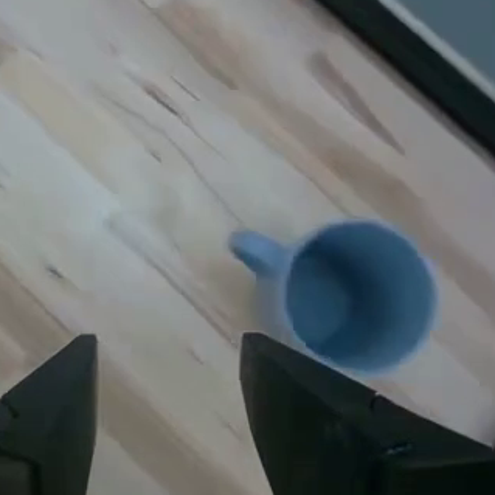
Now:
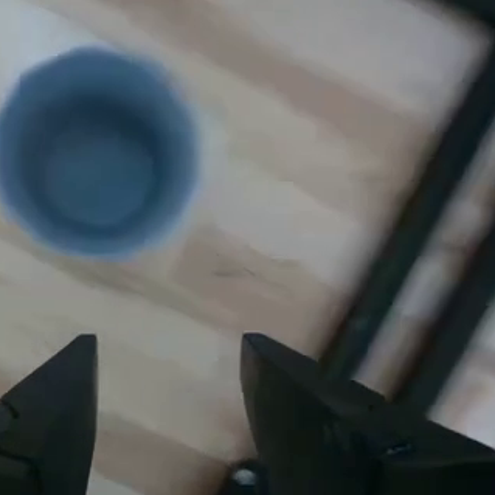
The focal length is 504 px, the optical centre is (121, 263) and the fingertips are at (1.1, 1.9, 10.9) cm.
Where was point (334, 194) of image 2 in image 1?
[484, 371]
